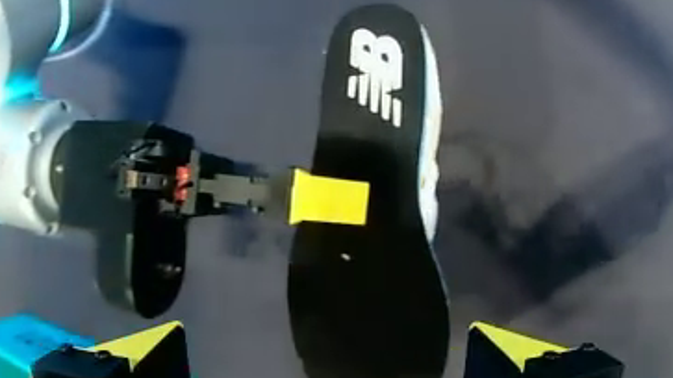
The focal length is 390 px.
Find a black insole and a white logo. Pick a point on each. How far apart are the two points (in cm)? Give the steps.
Black insole: at (366, 301), depth ≈ 20.0 cm
White logo: at (375, 56), depth ≈ 21.3 cm
Gap across the image ≈ 13.4 cm
Depth gap = 21.3 - 20.0 = 1.3 cm
Straight-line distance = √(gap across the image² + depth gap²) = √(13.4² + 1.3²) = 13.5 cm
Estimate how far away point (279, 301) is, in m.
0.451
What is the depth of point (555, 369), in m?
0.062
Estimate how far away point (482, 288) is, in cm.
42.1
